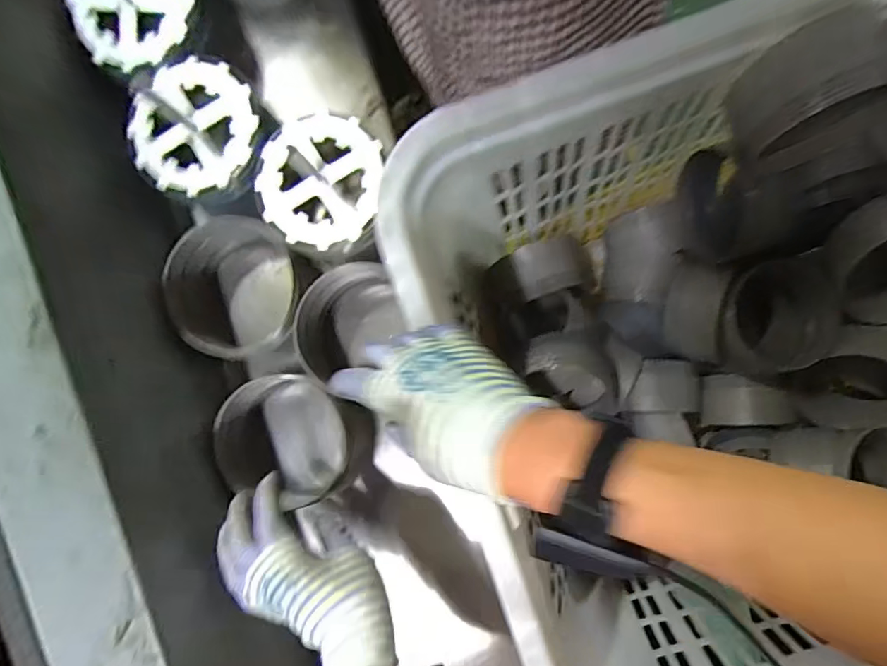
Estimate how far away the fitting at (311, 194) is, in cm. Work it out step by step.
Edge pixels: (320, 112), (321, 258)
True size: about 13.8 cm
Apparent size = sqrt((321 - 320)^2 + (258 - 112)^2) = 146 px
Focal length: about 500 px
Depth = focal length * true size / apparent size = 500 * 13.8 / 146 = 47.3 cm
